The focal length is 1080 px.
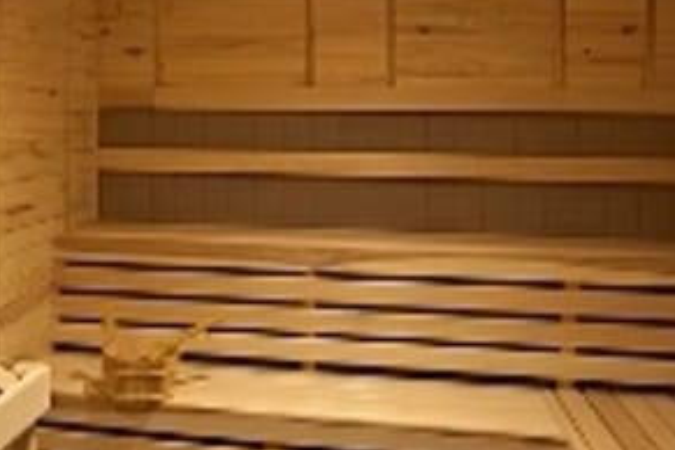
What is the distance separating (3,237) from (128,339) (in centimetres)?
65

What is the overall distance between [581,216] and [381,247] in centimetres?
109

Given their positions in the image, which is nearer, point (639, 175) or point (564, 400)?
point (564, 400)

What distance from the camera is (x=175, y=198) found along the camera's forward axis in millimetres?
5318

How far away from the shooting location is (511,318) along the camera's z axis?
449 cm

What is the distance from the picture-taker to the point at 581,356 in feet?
14.6

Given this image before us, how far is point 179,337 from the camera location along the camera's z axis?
13.8 feet

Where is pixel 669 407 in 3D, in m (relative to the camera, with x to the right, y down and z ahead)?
(1.24, 0.69, 4.19)

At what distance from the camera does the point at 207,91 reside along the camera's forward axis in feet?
17.0

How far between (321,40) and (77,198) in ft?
4.48

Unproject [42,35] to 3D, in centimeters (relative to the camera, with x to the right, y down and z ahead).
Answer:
(-125, -81, 451)

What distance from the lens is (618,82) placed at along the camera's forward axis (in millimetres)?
5022

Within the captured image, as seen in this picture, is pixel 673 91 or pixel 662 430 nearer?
pixel 662 430

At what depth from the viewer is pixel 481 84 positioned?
5.04 m

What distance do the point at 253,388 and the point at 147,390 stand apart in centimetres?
45

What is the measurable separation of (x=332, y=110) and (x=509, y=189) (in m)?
0.90

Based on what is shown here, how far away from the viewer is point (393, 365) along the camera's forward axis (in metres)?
4.48

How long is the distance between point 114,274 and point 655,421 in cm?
226

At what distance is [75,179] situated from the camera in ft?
16.3

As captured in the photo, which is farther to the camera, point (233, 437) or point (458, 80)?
point (458, 80)

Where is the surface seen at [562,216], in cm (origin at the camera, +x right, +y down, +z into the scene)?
(103, -3, 515)
